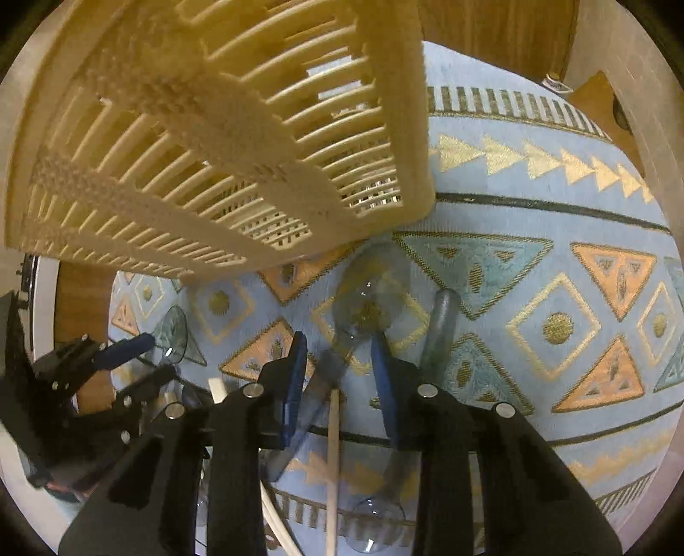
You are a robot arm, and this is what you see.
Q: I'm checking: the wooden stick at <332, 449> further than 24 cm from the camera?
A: no
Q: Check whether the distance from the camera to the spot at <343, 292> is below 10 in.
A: yes
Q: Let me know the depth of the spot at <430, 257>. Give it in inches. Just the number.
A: 5.4
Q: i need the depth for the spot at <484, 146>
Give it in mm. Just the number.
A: 134
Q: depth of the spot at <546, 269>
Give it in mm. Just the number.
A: 115
